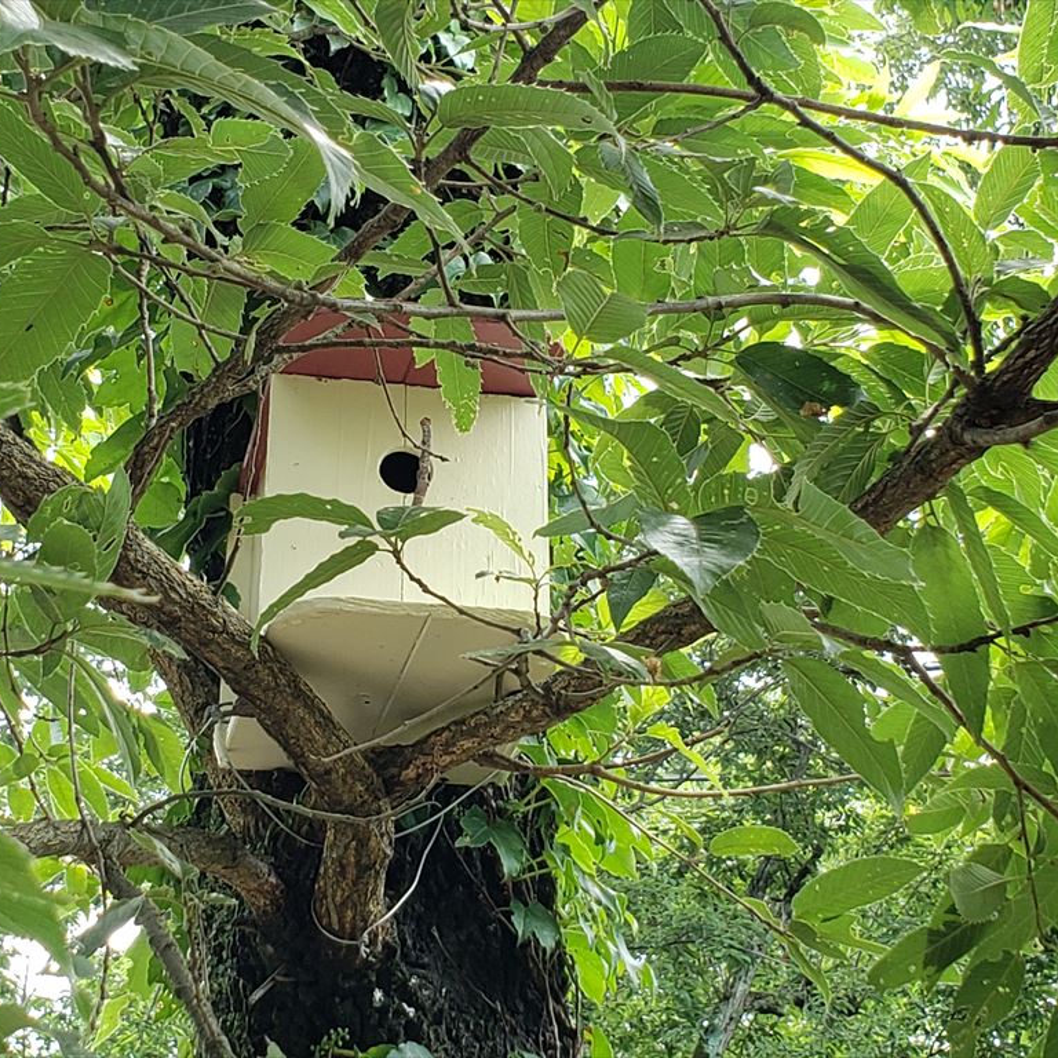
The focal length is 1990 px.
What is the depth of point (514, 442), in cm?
132.9
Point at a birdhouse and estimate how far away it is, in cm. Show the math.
Location: (378, 601)
Opposite edges: (365, 737), (402, 335)
Apparent size = sqrt((402 - 365)^2 + (737 - 335)^2) = 404 px
Physical size: about 26.3 cm
Depth = focal length * physical size / apparent size = 1990 * 26.3 / 404 = 129.5 cm
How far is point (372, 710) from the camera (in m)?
1.328
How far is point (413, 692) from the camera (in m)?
1.304
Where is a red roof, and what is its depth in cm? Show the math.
Location: (397, 354)
Opposite edges: (284, 340), (524, 371)
Apparent size = sqrt((524 - 284)^2 + (371 - 340)^2) = 242 px
Physical size: about 15.8 cm
Depth = focal length * physical size / apparent size = 1990 * 15.8 / 242 = 129.9 cm
